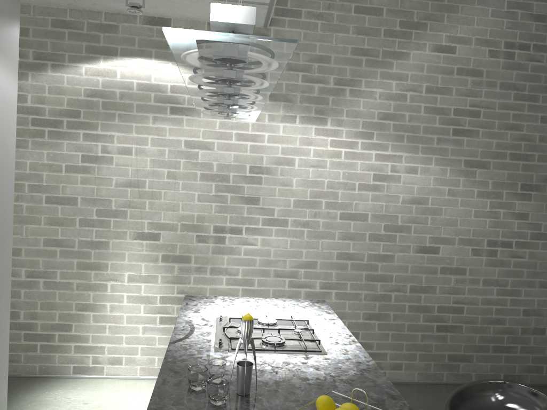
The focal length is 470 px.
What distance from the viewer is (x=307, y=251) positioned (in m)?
4.07

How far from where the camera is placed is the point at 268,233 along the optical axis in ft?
13.2

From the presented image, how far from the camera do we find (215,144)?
3.94 m

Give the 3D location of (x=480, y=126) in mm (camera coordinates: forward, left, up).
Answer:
(4165, -1820, 693)

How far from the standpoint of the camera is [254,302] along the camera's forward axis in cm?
292

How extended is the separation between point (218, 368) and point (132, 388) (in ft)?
7.96

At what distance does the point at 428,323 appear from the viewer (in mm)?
4225

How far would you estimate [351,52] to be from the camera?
4011mm

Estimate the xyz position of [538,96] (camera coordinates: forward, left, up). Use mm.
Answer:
(4204, -2354, 965)

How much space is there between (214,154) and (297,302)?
155cm

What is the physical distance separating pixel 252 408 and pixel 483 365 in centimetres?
346

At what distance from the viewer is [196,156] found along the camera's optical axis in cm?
393

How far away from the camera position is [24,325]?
12.7 ft

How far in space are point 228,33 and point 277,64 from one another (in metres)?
0.24

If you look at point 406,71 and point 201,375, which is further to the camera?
point 406,71

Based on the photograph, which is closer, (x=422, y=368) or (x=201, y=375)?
(x=201, y=375)

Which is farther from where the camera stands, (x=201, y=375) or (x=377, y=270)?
(x=377, y=270)

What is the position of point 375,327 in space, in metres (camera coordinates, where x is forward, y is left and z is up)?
(4.18, -0.90, -1.08)

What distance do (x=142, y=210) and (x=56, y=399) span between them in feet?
5.10

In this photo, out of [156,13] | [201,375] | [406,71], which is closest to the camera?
[201,375]

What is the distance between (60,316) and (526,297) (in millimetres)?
4077

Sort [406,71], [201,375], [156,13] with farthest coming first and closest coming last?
[406,71] → [156,13] → [201,375]

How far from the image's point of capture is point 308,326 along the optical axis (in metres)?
2.44
